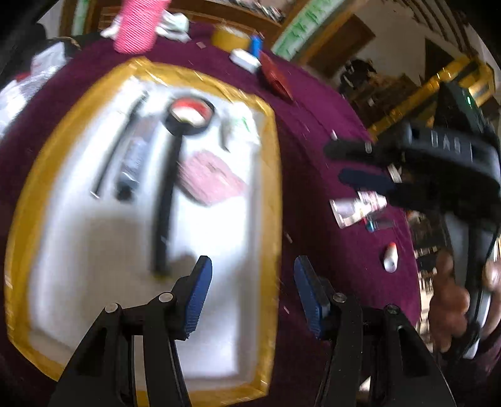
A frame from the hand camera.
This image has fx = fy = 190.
To line the pen located at (114, 149) up horizontally with the pink fluffy puff located at (210, 178) in the image, which way should it slide, right or left?
Answer: Right.
Dragging a cursor across the photo from the left edge to the right edge, which would it pass first, the pen located at (114, 149) or the pink fluffy puff located at (210, 178)?
Answer: The pen.
Is more or less of the black marker located at (167, 200) found on the photo's right half than on its left half?
Answer: Less.
If a loop walks image rows from top to bottom, which of the black tape roll located at (189, 116) or the pink fluffy puff located at (210, 178) does it hit first?
Answer: The black tape roll.
